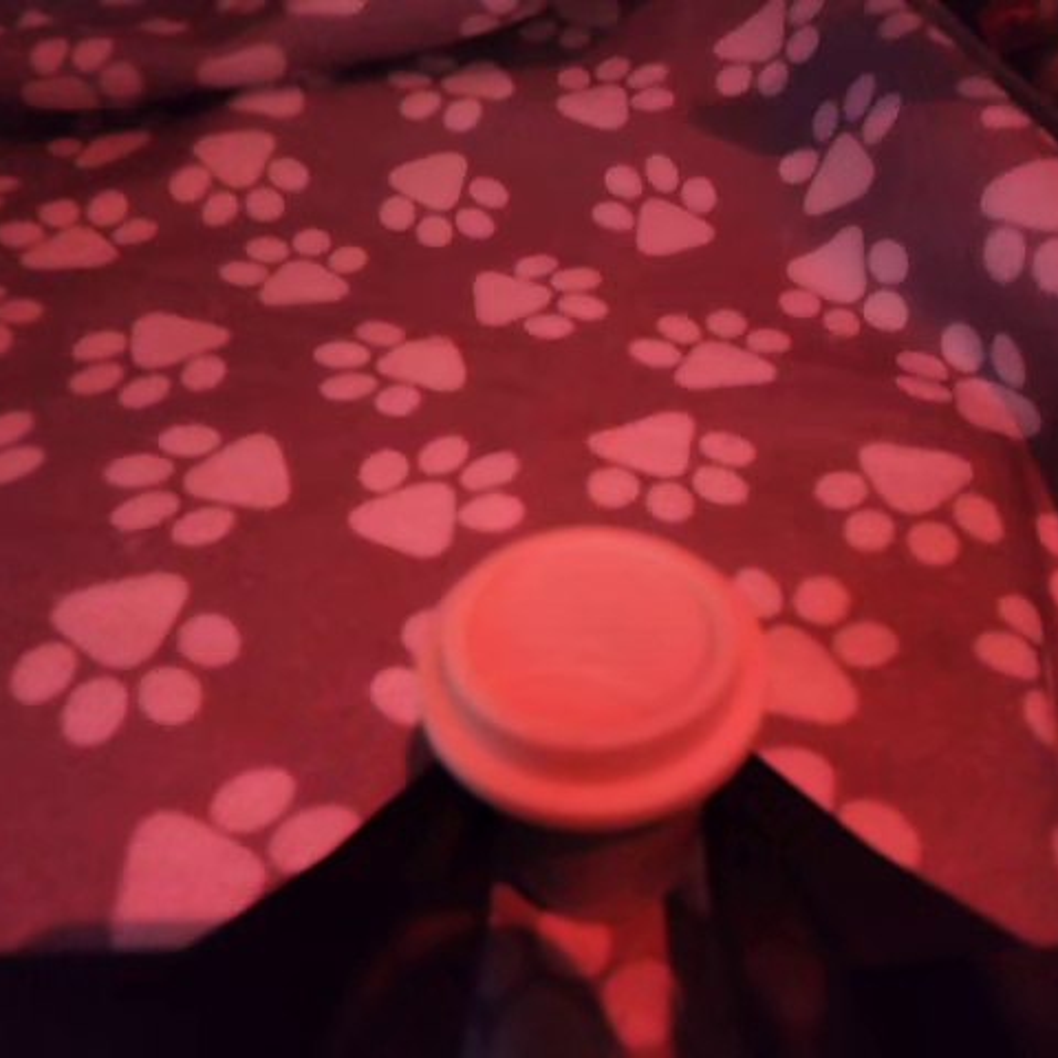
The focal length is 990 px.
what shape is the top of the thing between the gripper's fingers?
round with a raised rim
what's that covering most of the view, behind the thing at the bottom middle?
it's a fabric with a paw print pattern.
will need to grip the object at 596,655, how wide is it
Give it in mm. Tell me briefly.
Probably around 35 millimetres.
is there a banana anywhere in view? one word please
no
